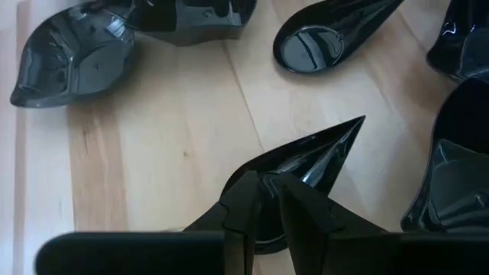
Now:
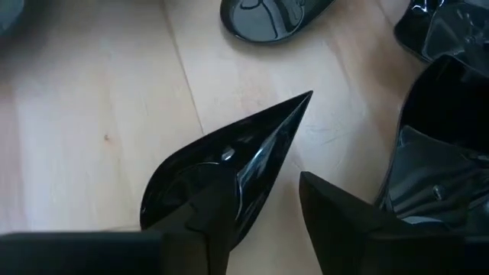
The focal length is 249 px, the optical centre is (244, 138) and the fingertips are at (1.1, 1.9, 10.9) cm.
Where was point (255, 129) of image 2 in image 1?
[312, 146]
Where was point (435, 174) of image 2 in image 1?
[476, 183]
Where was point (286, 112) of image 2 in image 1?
[341, 133]
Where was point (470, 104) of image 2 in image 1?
out of view
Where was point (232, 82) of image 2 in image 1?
[285, 106]
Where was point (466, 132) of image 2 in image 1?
out of view
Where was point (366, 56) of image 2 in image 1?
[401, 79]
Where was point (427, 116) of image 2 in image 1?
[459, 130]
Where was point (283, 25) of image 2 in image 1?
[322, 57]
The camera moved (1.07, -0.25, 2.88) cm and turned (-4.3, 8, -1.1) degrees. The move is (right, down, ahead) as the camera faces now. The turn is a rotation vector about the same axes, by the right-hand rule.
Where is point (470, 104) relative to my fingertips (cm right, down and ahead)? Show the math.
Match in image 1: out of view, so can't triangulate
Depth: about 9.8 cm
Right of the camera = (x - centre x) * depth / focal length = (470 - 244) * 9.8 / 249 = 8.9 cm
Down from the camera = (y - centre y) * depth / focal length = (104 - 138) * 9.8 / 249 = -1.3 cm
From the fingertips = (right, down, depth) - fingertips = (8.9, -1.3, 9.8) - (1.1, 1.9, 10.9) = (7.8, -3.2, -1.1) cm
Between the fingers? no
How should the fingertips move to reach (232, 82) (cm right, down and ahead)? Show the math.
Match in image 1: (285, 106)
Lens distortion: small
With the camera's turn undone = (285, 106) rotated by (4.3, -8, 1.1) degrees = (251, 88)
Disparity in x = 251 - 232 = 19 px
Pixels from centre = 251 - 244 = 7 px
Depth = (focal length * move right - pixels from centre * move ahead) / disparity = (249 * 1.07 - 7 * 2.88) / 19 = (266.43 - 20.16) / 19 = 246.27 / 19 = 13.0 cm
Right of the camera = (x - centre x) * depth / focal length = (232 - 244) * 13.0 / 249 = -0.6 cm
Down from the camera = (y - centre y) * depth / focal length = (82 - 138) * 13.0 / 249 = -2.9 cm
From the fingertips = (right, down, depth) - fingertips = (-0.6, -2.9, 13.0) - (1.1, 1.9, 10.9) = (-1.7, -4.8, 2.1) cm
Between the fingers? no
